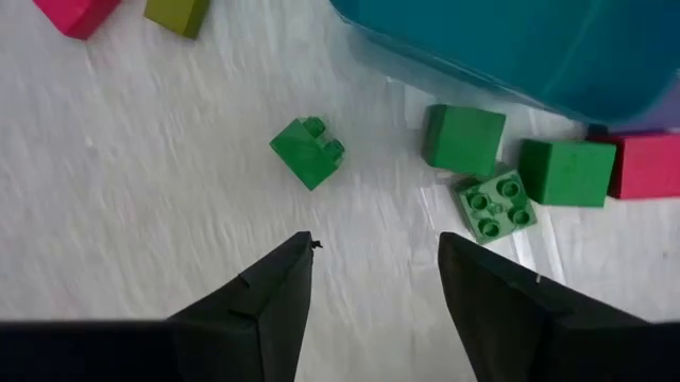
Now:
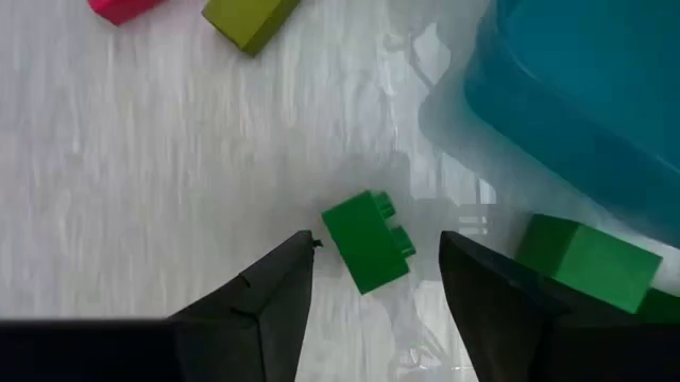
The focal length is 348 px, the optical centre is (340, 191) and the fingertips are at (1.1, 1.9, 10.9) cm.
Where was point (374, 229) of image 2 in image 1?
[308, 145]
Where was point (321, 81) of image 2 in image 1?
[250, 44]
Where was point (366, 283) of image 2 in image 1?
[312, 183]
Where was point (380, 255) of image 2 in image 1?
[317, 162]
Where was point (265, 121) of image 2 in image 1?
[219, 86]
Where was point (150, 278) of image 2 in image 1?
[174, 221]
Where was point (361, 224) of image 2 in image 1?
[300, 145]
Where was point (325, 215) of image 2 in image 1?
[272, 144]
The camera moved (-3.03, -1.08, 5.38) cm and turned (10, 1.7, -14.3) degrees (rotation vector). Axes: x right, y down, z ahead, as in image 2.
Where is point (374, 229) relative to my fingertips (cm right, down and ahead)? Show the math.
In image 1: (308, 145)
Lens distortion: small
Without the rotation = (308, 145) rotated by (-10, -1.7, 14.3) degrees = (303, 198)
Disparity in x = 303 − 374 = -71 px
Pixels from centre = 303 − 340 = -37 px
Depth = (focal length × move right − pixels from centre × move ahead) / disparity = (348 × (-3.03) − (-37) × 5.38) / (-71) = (-1054.44 − (-199.06)) / (-71) = -855.38 / (-71) = 12.0 cm
Right of the camera = (x − centre x) × depth / focal length = (374 − 340) × 12.0 / 348 = 1.2 cm
Down from the camera = (y − centre y) × depth / focal length = (229 − 191) × 12.0 / 348 = 1.3 cm
Offset = (right, down, depth) − fingertips = (1.2, 1.3, 12.0) − (1.1, 1.9, 10.9) = (0.1, -0.6, 1.1) cm
Would closing now pinch that exact spot? maybe
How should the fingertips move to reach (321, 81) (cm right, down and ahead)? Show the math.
In image 1: (250, 44)
Lens distortion: small
Without the rotation = (250, 44) rotated by (-10, -1.7, 14.3) degrees = (275, 93)
Disparity in x = 275 − 321 = -46 px
Pixels from centre = 275 − 340 = -65 px
Depth = (focal length × move right − pixels from centre × move ahead) / disparity = (348 × (-3.03) − (-65) × 5.38) / (-46) = (-1054.44 − (-349.7)) / (-46) = -704.74 / (-46) = 15.3 cm
Right of the camera = (x − centre x) × depth / focal length = (321 − 340) × 15.3 / 348 = -0.8 cm
Down from the camera = (y − centre y) × depth / focal length = (81 − 191) × 15.3 / 348 = -4.8 cm
Offset = (right, down, depth) − fingertips = (-0.8, -4.8, 15.3) − (1.1, 1.9, 10.9) = (-1.9, -6.7, 4.4) cm
Would closing now pinch that exact spot? no
